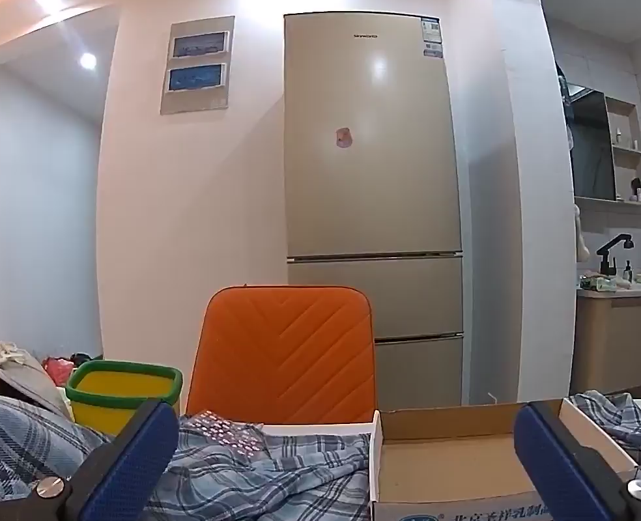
Which of the arched washroom alcove at column 638, row 178 and the tall beige fridge at column 371, row 191 is at the greater distance from the camera?
Answer: the arched washroom alcove
The orange chair at column 283, row 353 or the point at column 161, row 0: which one is farther away from the camera?
Answer: the point at column 161, row 0
Tell me the distance between the camera and the point at column 529, row 362.
Answer: roughly 1.21 m
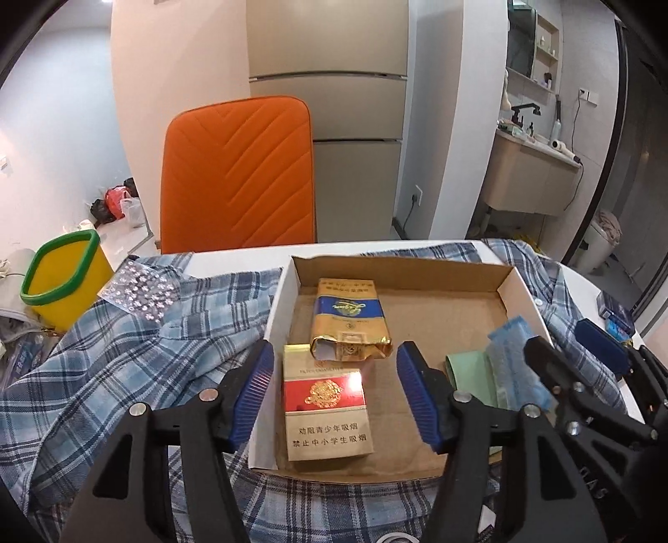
Which of the point at column 306, row 152 and the point at column 375, row 338 is at the greater distance from the camera?
Answer: the point at column 306, row 152
The spotted pouch at column 142, row 293 or the point at column 297, row 229: which one is farther away from the camera?
Answer: the point at column 297, row 229
Tell me the distance between the camera and the point at column 427, row 130.
Answer: roughly 1.02 m
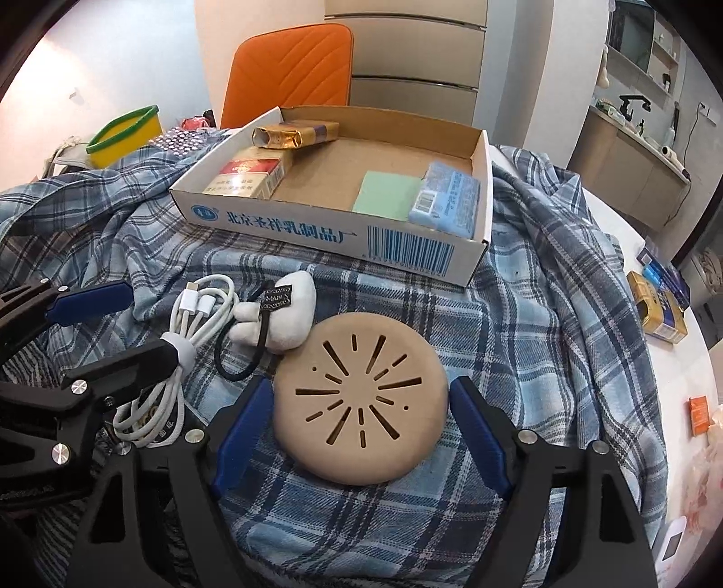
Which of the box at column 316, row 226 and the tan slotted disc at column 362, row 403 is at the greater distance from the camera?
Answer: the box
The woven plaid cloth at column 542, row 317 or the point at column 500, row 388: which one is farther away from the camera?
Answer: the woven plaid cloth at column 542, row 317
Tell me the distance between the camera and the point at column 410, row 386.
Answer: roughly 0.11 m
